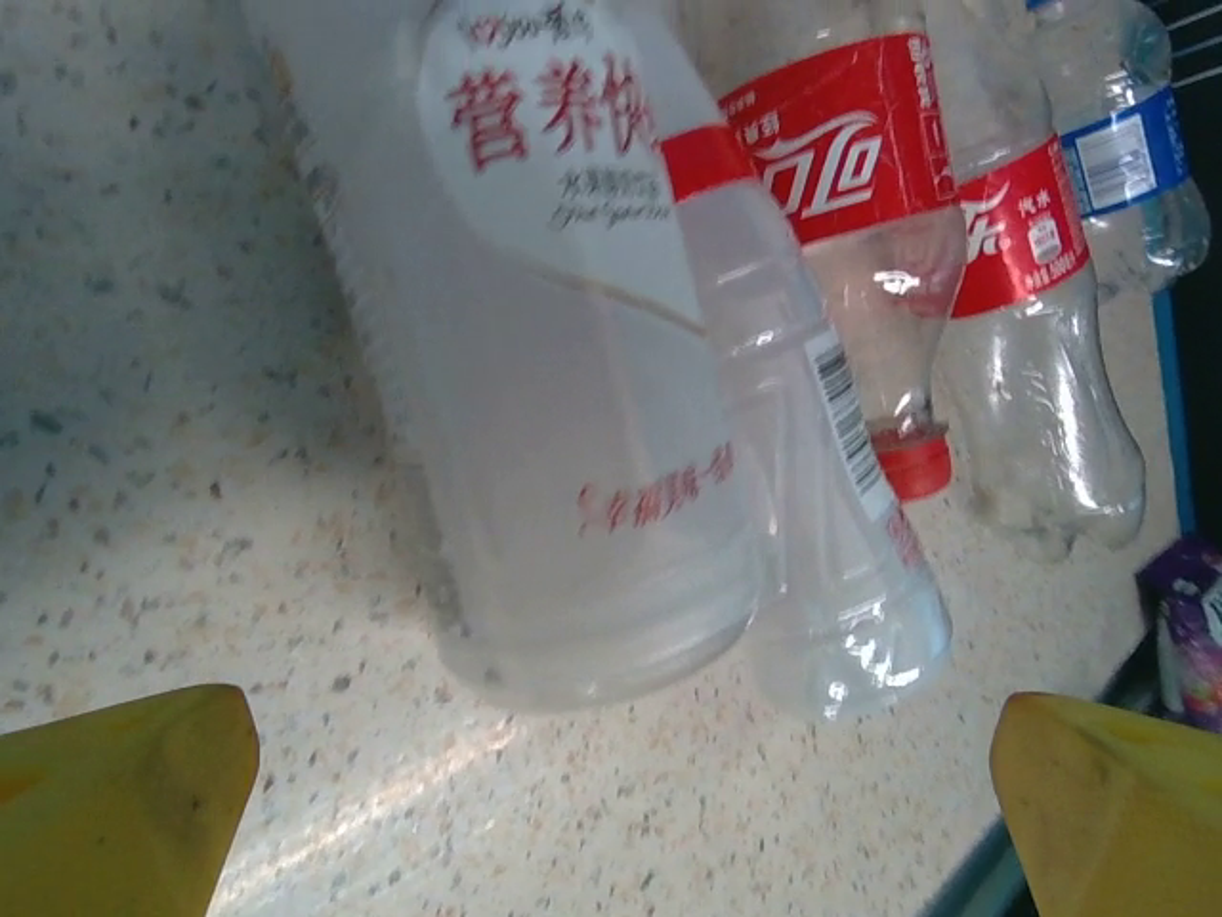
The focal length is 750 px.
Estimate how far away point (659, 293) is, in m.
0.130
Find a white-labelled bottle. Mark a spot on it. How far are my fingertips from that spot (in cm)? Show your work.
Where the fingertips would meet: at (621, 730), depth ~ 9.3 cm
White-labelled bottle: at (506, 237), depth ~ 11.5 cm
Ahead = object depth - fingertip depth = 11.5 - 9.3 = 2.2 cm
Right of the fingertips ~ -1.7 cm
Down from the fingertips ~ -6.8 cm
Distance = sqrt(ahead**2 + right**2 + down**2) = sqrt(2.2**2 + (-1.7)**2 + (-6.8)**2) = 7.3 cm
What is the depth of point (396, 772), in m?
0.165
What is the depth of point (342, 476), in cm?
15.9
